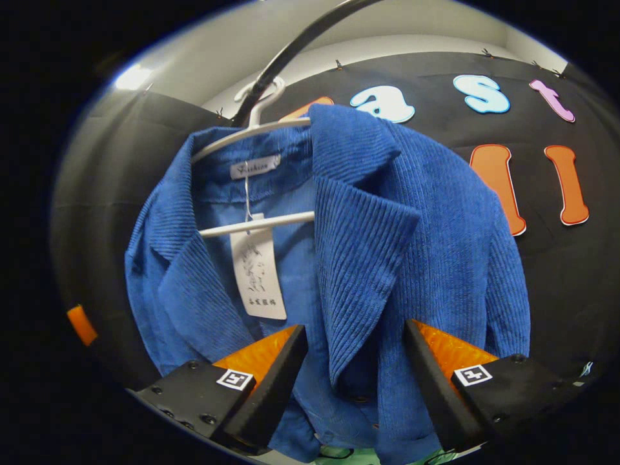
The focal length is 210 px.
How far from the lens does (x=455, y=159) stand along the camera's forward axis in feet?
0.422

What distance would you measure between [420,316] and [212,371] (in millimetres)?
131

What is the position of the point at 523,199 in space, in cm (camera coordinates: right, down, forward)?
(60.1, -12.0, 35.4)

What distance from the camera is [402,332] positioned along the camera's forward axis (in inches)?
4.61

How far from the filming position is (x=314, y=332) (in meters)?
0.157

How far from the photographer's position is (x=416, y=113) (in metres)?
0.528

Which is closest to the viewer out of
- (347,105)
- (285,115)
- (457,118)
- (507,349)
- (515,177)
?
(507,349)

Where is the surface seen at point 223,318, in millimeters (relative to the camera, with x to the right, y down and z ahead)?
(-80, 82, 157)

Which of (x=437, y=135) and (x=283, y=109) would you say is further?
(x=283, y=109)

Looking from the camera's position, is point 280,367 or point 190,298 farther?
point 190,298

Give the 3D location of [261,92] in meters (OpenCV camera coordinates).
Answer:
(-0.071, -0.190, 0.195)

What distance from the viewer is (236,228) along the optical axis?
0.177 m

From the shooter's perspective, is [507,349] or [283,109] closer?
[507,349]

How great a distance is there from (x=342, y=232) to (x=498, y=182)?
0.603m

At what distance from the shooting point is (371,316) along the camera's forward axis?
0.363ft

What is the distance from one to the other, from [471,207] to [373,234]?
85 millimetres

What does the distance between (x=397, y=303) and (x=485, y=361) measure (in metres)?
0.074

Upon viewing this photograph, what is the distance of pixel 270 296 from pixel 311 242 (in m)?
0.067

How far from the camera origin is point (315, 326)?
15.8 centimetres

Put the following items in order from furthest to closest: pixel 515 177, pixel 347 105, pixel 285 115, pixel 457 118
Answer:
pixel 285 115 > pixel 347 105 > pixel 457 118 > pixel 515 177

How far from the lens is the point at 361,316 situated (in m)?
0.112

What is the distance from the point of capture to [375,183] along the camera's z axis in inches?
5.22

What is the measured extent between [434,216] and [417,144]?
0.224ft
